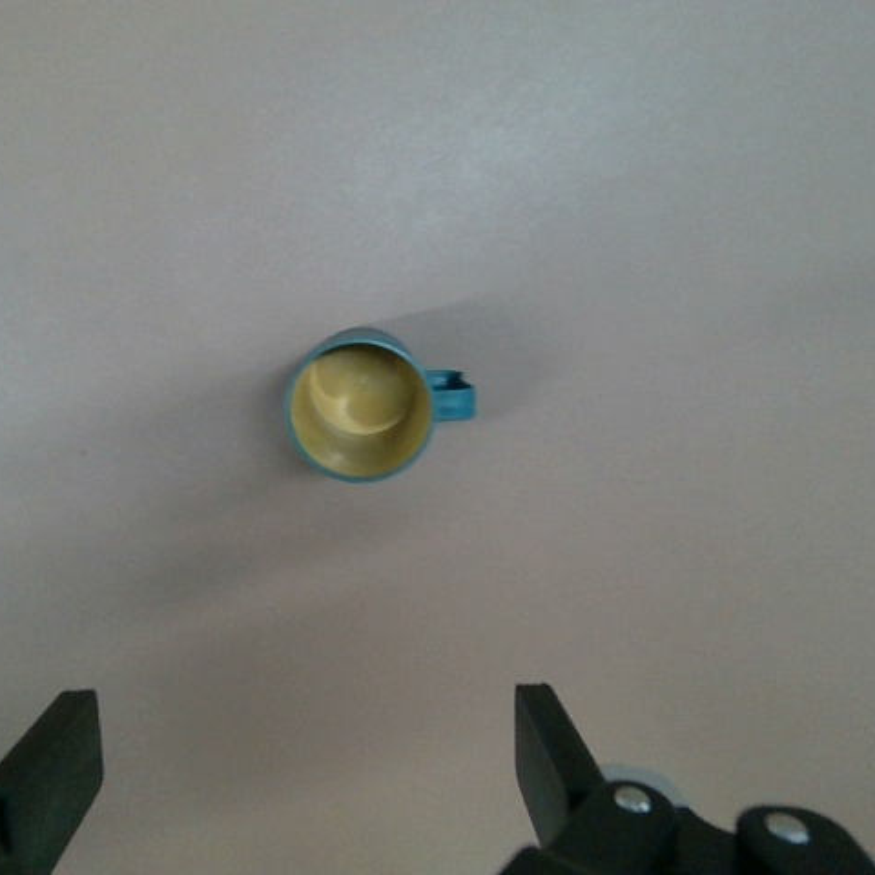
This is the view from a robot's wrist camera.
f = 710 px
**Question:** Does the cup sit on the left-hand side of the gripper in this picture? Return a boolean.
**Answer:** false

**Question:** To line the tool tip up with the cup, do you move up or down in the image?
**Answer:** up

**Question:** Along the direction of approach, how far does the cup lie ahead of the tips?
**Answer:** about 33.0 centimeters

